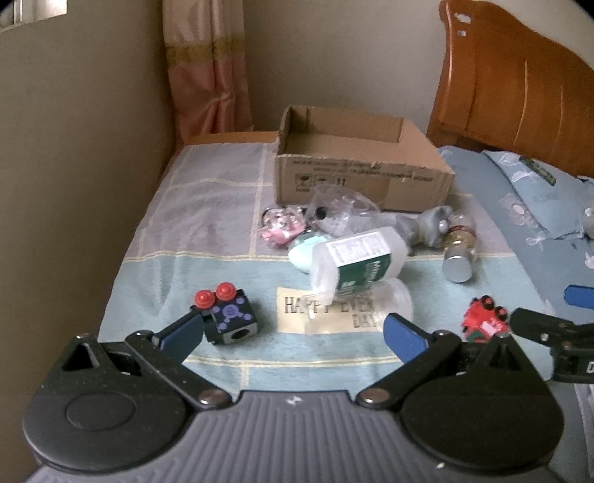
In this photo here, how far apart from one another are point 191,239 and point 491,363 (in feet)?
1.04

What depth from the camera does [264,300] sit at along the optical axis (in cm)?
27.1

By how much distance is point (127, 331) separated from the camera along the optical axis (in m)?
0.23

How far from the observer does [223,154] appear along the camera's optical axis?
0.48 metres

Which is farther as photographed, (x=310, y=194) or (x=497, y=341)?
(x=310, y=194)

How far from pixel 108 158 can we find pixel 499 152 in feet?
3.93

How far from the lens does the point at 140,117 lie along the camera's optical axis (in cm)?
57.7

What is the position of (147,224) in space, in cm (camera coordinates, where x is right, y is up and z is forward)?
(-20.1, 3.4, 34.1)

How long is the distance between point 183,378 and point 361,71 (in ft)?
3.62

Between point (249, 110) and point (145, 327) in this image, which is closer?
point (145, 327)

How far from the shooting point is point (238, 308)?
23.2 cm

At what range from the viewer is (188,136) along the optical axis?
764 mm

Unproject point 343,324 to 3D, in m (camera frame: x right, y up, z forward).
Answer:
(0.047, -0.072, 0.255)

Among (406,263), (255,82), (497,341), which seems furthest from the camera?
(255,82)

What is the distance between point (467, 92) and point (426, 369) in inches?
40.14

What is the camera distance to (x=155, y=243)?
1.019 feet

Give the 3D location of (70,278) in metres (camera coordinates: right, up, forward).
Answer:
(-0.428, -0.056, 0.400)

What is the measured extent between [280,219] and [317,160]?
88mm

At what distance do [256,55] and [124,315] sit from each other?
991 millimetres

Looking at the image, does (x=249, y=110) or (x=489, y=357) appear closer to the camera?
(x=489, y=357)

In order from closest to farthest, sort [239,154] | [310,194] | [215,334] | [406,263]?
1. [215,334]
2. [406,263]
3. [310,194]
4. [239,154]

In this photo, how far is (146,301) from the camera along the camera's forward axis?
25.6 cm

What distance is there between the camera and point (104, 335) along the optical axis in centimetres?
22.7
